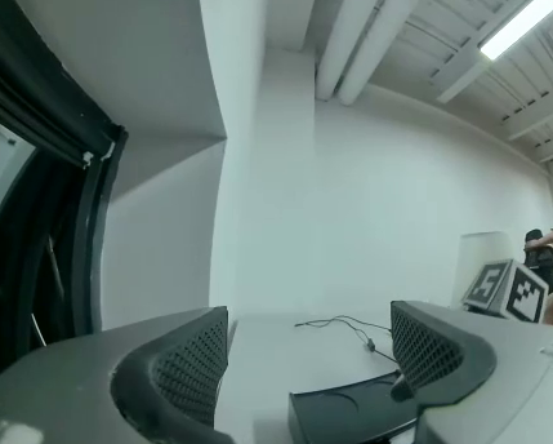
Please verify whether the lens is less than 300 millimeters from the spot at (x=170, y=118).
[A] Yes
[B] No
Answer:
B
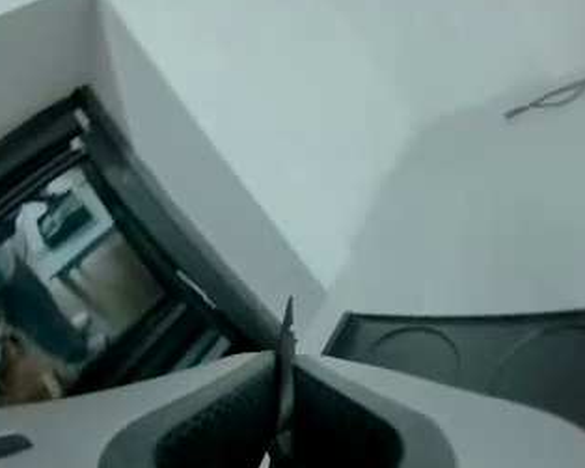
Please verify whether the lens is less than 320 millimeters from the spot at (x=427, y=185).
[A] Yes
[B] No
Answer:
B
